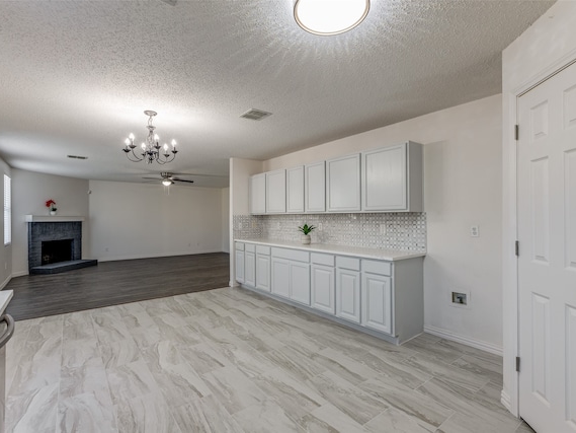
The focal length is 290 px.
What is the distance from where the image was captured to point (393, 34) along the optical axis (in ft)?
6.13

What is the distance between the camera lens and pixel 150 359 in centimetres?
277

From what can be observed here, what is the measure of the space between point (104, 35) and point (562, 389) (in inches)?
135

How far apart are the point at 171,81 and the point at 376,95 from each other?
1.89 m

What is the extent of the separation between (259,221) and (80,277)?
14.4 feet

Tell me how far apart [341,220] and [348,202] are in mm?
612

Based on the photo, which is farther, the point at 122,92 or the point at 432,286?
the point at 432,286

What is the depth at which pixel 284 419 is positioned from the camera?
192cm

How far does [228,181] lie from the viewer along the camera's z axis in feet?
30.1

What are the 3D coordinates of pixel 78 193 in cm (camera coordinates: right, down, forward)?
(-595, -66, 838)

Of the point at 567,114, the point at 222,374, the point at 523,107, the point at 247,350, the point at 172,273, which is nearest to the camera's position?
the point at 567,114

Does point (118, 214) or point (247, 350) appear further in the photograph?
point (118, 214)

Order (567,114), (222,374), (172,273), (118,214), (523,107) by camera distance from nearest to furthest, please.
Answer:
(567,114) < (523,107) < (222,374) < (172,273) < (118,214)

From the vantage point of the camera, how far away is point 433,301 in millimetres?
3210

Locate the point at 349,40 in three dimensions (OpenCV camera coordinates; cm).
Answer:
(42, -118, 193)

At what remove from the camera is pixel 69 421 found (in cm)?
193

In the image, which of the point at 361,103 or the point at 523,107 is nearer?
the point at 523,107

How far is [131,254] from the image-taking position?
944cm

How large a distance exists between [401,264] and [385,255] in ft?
0.62

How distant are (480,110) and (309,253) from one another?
99.2 inches

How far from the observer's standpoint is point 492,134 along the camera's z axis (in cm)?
276

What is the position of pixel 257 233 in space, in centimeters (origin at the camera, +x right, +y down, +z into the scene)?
(-61, 35, 589)

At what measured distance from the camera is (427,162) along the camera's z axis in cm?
326
